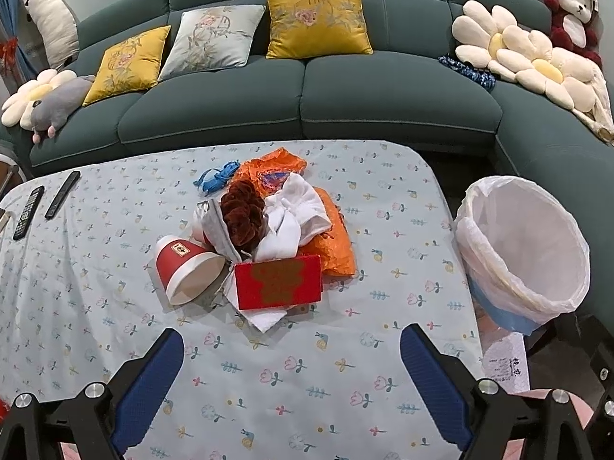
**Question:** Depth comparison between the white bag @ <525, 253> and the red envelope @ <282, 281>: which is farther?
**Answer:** The white bag

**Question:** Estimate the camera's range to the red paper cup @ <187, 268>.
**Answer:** 33.2 centimetres

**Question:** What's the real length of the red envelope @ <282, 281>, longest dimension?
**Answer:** 9.1 centimetres

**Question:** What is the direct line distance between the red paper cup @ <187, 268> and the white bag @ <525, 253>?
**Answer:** 59.8 centimetres

